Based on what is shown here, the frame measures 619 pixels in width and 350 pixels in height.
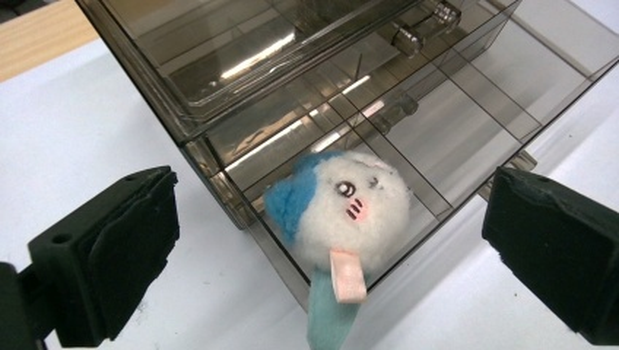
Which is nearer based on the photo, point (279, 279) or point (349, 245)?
point (349, 245)

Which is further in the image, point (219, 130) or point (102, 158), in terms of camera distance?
point (102, 158)

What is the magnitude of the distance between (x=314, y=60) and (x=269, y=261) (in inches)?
4.58

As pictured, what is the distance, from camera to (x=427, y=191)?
201 millimetres

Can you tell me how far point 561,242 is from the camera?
0.069 m

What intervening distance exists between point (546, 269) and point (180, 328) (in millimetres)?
167

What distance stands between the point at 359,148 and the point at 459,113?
3.14 inches

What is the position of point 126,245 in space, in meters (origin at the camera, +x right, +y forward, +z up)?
(-0.040, 0.069, -0.015)

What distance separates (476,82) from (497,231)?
18.7cm

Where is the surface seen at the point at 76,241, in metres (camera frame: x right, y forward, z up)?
(-0.042, 0.057, -0.012)

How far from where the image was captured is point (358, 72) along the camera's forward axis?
0.139 m

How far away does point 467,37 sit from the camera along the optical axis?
0.195 metres

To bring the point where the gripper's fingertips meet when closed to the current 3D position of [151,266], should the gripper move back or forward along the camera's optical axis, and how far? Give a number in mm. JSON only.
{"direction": "back", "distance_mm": 32}

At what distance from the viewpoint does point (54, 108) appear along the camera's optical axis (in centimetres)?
22.6

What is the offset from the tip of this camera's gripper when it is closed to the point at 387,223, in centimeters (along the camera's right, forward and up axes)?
(1.9, 0.5, -1.6)

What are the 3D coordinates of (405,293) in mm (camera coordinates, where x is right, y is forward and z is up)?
(53, 175, -66)

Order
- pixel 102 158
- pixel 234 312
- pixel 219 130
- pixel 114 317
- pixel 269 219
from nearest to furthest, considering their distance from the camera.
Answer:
pixel 114 317
pixel 219 130
pixel 269 219
pixel 234 312
pixel 102 158

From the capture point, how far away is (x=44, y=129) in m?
0.219

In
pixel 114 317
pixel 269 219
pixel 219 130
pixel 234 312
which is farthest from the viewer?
pixel 234 312

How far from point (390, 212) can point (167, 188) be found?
0.077 meters

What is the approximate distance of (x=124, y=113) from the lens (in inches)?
8.84

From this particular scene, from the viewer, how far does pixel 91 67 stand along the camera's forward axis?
0.792ft

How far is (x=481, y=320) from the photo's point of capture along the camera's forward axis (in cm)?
17.0

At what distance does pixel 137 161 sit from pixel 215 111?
0.137 metres

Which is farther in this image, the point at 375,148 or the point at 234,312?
the point at 375,148

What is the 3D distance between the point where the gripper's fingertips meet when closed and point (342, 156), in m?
0.025

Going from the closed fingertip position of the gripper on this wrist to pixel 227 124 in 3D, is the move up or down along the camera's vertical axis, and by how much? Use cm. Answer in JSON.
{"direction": "up", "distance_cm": 1.9}
